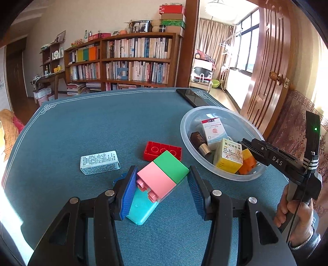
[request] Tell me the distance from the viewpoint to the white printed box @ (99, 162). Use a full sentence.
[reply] From the viewpoint of this photo, the white printed box @ (99, 162) is 0.179 meters away.
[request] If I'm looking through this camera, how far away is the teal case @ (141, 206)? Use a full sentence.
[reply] From the viewpoint of this photo, the teal case @ (141, 206) is 0.145 meters away.
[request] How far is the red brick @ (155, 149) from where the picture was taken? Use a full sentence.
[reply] The photo places the red brick @ (155, 149) at a depth of 0.222 meters.
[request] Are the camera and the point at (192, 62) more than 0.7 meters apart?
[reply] Yes.
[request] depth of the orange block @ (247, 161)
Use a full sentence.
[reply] The orange block @ (247, 161) sits 0.197 meters from the camera.
